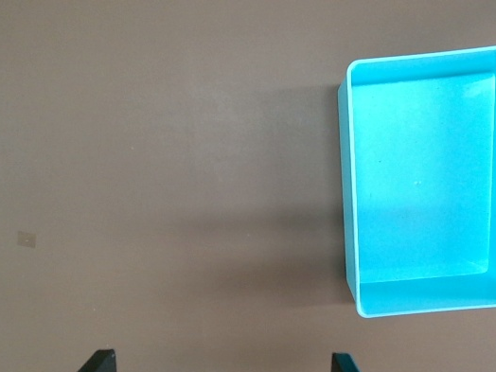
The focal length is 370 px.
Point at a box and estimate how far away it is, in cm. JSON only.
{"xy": [352, 189], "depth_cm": 45.6}
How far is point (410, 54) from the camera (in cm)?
51.0
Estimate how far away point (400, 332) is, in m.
0.587
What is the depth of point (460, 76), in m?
0.513
